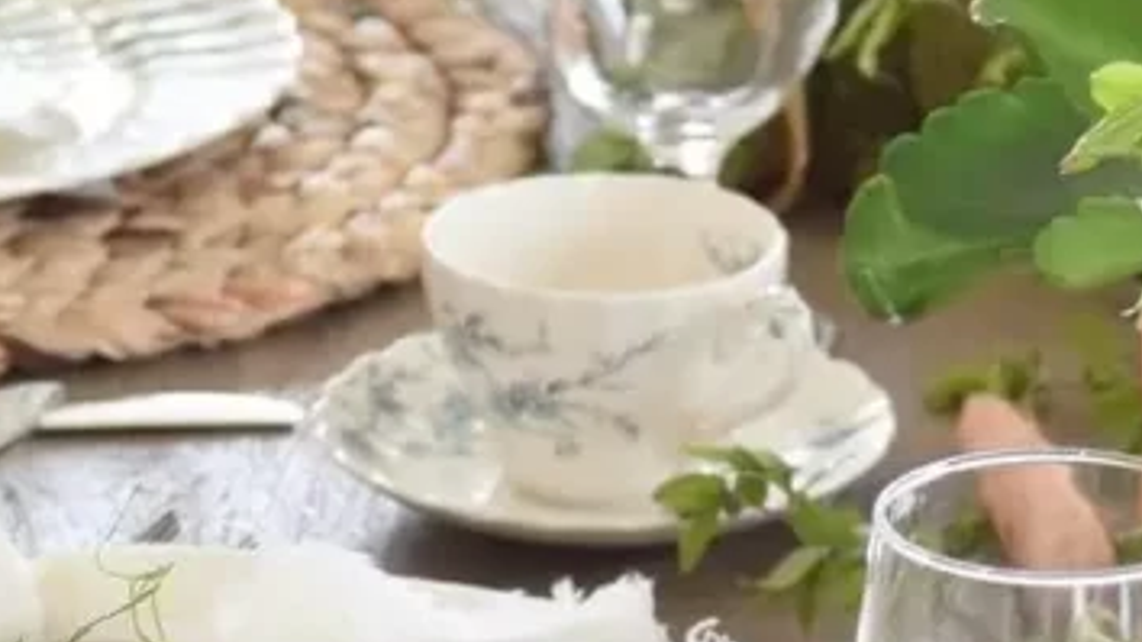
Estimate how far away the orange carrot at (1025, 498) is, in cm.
233.4
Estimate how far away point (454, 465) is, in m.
2.664
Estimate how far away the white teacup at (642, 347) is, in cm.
264.2
